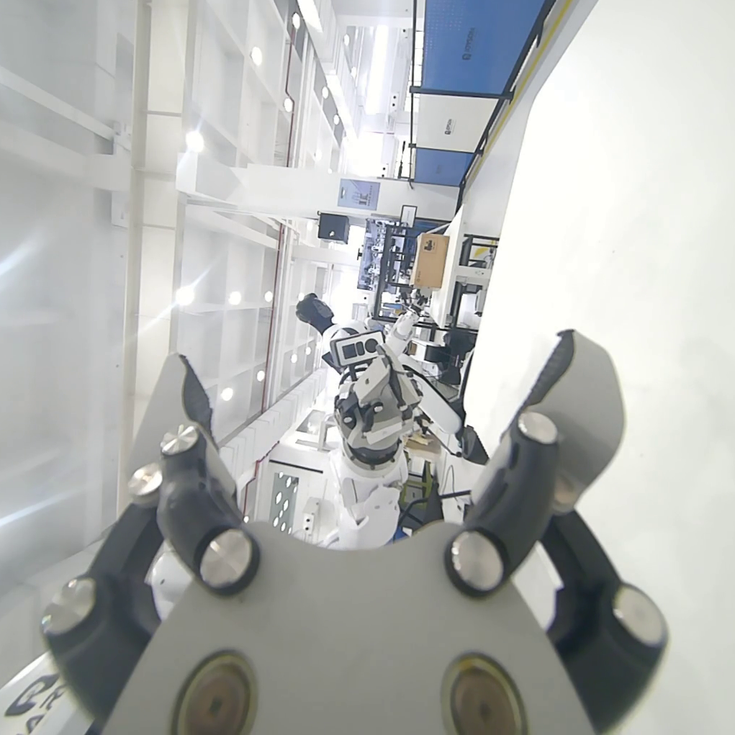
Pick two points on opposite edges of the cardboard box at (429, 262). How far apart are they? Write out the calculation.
Physical span ≈ 27.4 cm
Edges: (426, 287), (434, 234)
Span in the image = √((434 - 426)² + (287 - 234)²) = 54 px
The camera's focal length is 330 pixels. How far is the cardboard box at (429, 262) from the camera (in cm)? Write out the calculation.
Depth = focal length · physical span / span in the image = 330 · 27.4 / 54 = 167.4 cm
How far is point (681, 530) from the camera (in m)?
0.170
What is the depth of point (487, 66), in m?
2.659
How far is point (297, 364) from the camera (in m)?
6.718
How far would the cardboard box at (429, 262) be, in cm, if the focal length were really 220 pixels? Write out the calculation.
Depth = focal length · physical span / span in the image = 220 · 27.4 / 54 = 111.6 cm
